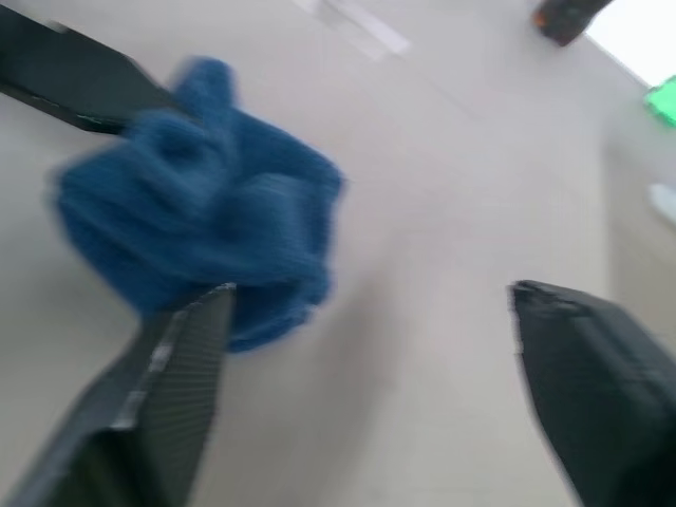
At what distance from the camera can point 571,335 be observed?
7.2cm

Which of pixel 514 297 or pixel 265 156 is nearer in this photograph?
pixel 514 297

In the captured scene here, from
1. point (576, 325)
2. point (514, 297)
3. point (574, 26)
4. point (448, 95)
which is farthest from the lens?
point (574, 26)

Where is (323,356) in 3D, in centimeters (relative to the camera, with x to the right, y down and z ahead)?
(-0.3, 3.5, 14.2)

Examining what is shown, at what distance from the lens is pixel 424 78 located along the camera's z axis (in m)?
0.296

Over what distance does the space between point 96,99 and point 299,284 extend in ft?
0.270

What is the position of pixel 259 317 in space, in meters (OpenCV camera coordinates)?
(-0.020, 0.017, 0.113)

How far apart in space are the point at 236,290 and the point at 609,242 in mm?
267

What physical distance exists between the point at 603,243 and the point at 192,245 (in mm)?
272

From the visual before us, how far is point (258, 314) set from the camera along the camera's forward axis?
0.114 m

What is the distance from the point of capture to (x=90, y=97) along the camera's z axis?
0.122 m

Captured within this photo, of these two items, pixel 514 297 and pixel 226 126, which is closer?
pixel 514 297

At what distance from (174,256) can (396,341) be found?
0.297 ft

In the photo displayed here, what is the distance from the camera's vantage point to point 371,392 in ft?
0.464

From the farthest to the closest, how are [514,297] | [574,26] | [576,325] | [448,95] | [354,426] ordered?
[574,26] > [448,95] > [354,426] > [514,297] > [576,325]

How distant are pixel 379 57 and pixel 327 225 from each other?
0.198 metres

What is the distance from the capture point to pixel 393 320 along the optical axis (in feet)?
0.534

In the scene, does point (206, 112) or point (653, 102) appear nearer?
point (206, 112)

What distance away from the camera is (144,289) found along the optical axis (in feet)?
0.344

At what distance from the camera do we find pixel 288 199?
11.0 centimetres

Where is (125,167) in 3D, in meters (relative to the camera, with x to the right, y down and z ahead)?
(-0.049, -0.020, 0.097)

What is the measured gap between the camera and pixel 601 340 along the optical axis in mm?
67

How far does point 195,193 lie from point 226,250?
0.051ft
